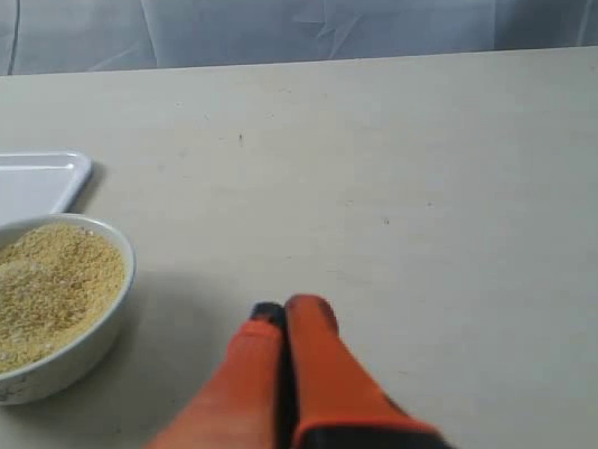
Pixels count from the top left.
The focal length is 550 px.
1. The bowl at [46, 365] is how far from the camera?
266 mm.
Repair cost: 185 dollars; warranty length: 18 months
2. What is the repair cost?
185 dollars
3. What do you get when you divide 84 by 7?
12
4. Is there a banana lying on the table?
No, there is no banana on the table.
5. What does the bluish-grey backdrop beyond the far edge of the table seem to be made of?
It seems to be made of a thin, flexible sheet, such as fabric or plastic.
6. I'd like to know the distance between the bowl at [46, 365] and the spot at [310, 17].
612 mm.
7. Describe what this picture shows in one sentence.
An orange and black gripper reaches over a pale, mostly empty table with a bowl of tan, grainy material and part of a white tray at the left.
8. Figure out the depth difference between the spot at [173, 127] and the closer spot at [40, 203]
97 mm.
